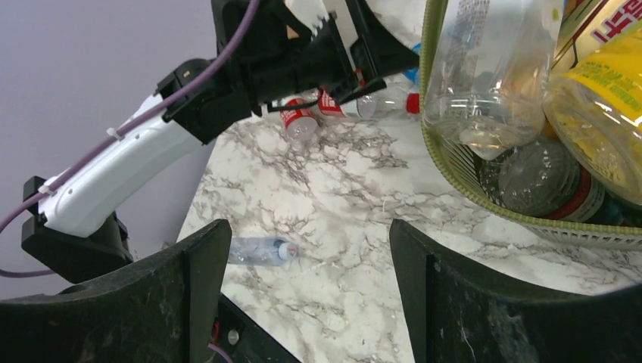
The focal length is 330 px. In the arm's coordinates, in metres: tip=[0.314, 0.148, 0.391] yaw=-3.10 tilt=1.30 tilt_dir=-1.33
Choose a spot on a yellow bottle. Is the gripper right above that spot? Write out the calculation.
Yellow bottle: pixel (593, 94)
Going straight down, the gripper lands at: (479, 276)
Error right in the picture ~ 0.115 m
Error up in the picture ~ 0.037 m
Picture right, in the arm's axes = (cos(yaw), sin(yaw)) = (cos(-3.10), sin(-3.10)) = (-0.999, -0.042)
Picture up, in the arm's axes = (-sin(yaw), cos(yaw)) = (0.042, -0.999)
Move = error right * picture right + error up * picture up = 0.115 * (-0.999, -0.042) + 0.037 * (0.042, -0.999) = (-0.113, -0.042) m
New position = tip + move = (0.314, 0.148) + (-0.113, -0.042) = (0.201, 0.106) m
Distance to move = sqrt((-0.113)**2 + (-0.042)**2) = 0.121 m
Lined up (within 0.02 m)? 0.121 >= 0.02, so no
